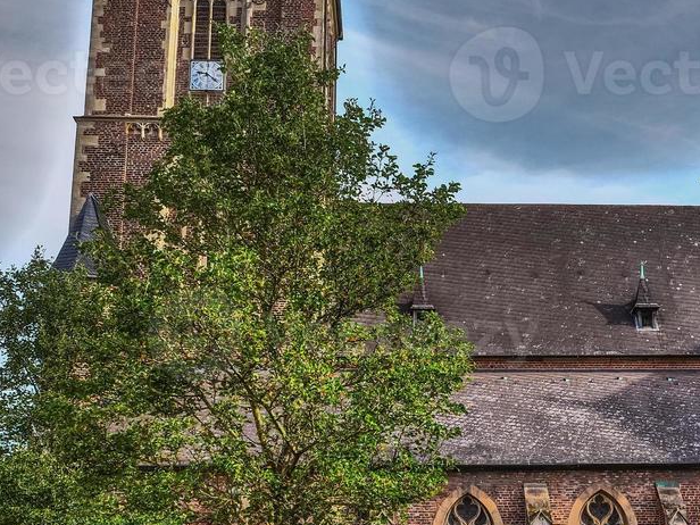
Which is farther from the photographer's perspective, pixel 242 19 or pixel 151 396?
pixel 242 19

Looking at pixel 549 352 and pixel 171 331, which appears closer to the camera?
pixel 171 331

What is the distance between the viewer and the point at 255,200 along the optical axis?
15444 mm

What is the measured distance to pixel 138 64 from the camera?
33.9 meters

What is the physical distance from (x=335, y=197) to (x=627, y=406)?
1522cm

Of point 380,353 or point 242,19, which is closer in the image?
point 380,353

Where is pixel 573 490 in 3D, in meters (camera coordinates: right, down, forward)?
(5.76, 5.88, 25.80)

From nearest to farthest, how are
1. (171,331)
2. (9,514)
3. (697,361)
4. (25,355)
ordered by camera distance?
(171,331)
(9,514)
(25,355)
(697,361)

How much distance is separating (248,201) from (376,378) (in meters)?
3.41

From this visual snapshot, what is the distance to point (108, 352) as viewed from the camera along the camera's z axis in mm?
16149

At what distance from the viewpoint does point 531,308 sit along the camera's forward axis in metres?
31.9

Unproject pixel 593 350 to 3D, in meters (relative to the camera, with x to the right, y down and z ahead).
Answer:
(7.40, 2.65, 30.60)

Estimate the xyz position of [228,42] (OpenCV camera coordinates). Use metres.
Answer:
(-1.88, -3.48, 17.33)

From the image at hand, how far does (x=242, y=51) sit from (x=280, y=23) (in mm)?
17745

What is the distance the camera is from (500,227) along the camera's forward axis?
114 feet

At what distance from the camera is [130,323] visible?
1608 cm

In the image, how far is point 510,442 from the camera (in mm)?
26793

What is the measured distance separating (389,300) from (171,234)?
349cm

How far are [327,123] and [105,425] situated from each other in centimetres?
669

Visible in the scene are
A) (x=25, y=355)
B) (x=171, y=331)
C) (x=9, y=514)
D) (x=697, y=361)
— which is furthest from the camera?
(x=697, y=361)

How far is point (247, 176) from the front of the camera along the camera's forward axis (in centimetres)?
1638

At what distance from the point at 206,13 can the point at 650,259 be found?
16.5 metres

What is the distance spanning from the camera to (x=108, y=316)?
17.8m
